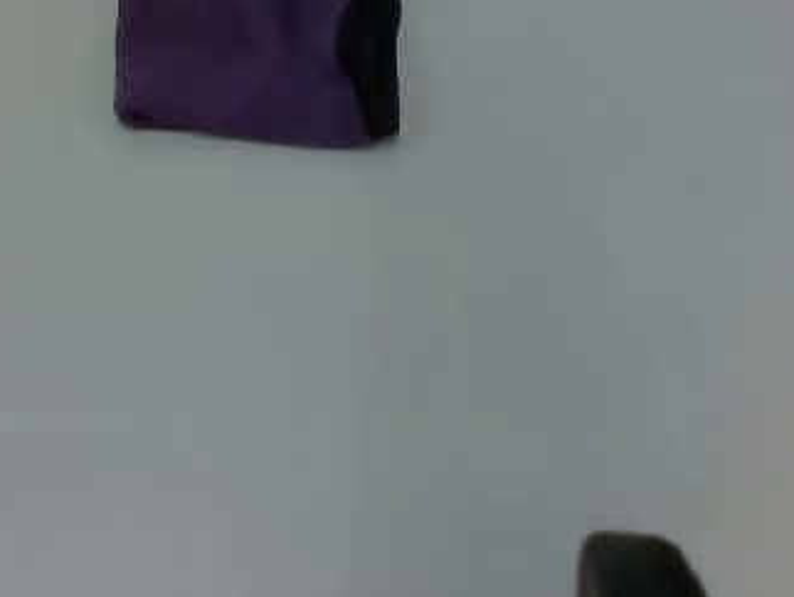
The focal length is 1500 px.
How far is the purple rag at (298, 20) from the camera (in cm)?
61.0
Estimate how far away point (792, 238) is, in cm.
56.7
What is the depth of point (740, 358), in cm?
54.0
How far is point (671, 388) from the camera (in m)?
0.53
